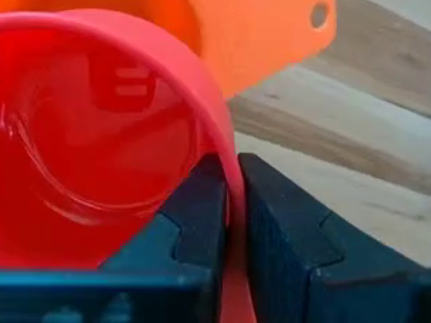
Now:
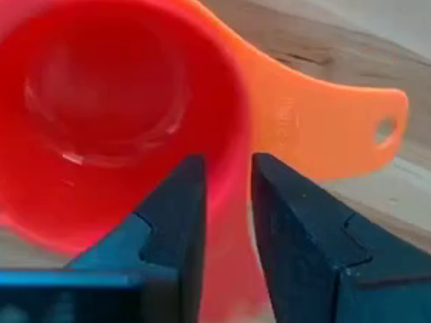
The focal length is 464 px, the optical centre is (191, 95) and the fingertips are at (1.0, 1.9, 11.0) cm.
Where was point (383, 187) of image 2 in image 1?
[319, 105]
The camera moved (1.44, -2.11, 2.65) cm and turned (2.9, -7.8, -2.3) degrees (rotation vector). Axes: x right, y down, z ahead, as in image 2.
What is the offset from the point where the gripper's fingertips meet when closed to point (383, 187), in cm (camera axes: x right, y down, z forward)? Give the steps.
Same point in image 1: (319, 105)
Lens distortion: small
With the camera's turn undone = (319, 105) rotated by (-2.9, 7.8, 2.3) degrees = (390, 136)
Parallax in y = 136 - 187 = -51 px
Pixels from centre = 136 - 95 = 41 px
Depth = (focal length × move down - pixels from centre × move ahead) / parallax = (464 × (-2.11) - 41 × 2.65) / (-51) = (-979.04 - 108.65) / (-51) = -1087.69 / (-51) = 21.3 cm
Right of the camera = (x - centre x) × depth / focal length = (383 - 191) × 21.3 / 464 = 8.8 cm
Down from the camera = (y - centre y) × depth / focal length = (187 - 95) × 21.3 / 464 = 4.2 cm
From the fingertips = (right, down, depth) - fingertips = (8.8, 4.2, 21.3) - (1.0, 1.9, 11.0) = (7.8, 2.3, 10.3) cm
Between the fingers? no
